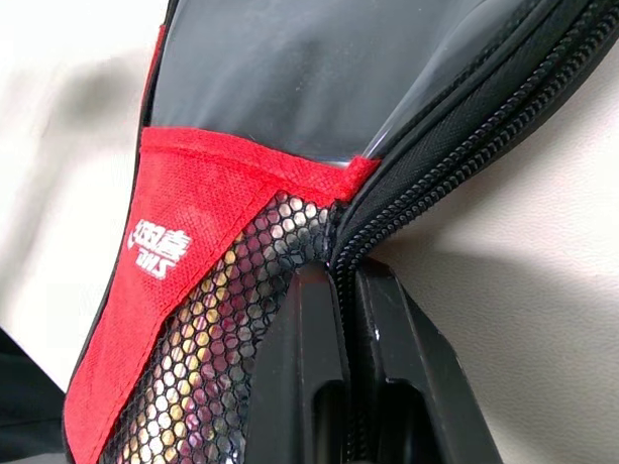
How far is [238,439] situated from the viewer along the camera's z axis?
0.292 ft

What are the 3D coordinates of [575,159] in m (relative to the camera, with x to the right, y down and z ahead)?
(0.059, -0.016, 0.089)

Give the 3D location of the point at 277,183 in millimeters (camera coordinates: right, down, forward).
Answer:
(-8, -13, 102)

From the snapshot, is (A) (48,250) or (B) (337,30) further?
(A) (48,250)

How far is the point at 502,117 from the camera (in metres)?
0.073

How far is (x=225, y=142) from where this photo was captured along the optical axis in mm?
116

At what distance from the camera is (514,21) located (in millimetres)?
73

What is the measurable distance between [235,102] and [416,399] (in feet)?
0.335

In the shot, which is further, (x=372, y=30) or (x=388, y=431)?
(x=372, y=30)

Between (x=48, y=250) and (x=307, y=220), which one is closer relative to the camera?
(x=307, y=220)

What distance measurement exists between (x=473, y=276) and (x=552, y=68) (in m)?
0.046

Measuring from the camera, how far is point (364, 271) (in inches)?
3.23

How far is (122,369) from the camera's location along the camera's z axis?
4.83 inches

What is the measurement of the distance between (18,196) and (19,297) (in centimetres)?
9.2

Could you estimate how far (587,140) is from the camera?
0.088 m

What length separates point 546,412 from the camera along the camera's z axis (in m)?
0.082

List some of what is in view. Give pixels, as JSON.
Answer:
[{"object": "zipper band", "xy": [457, 154]}]

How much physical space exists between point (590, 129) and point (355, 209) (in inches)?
2.16
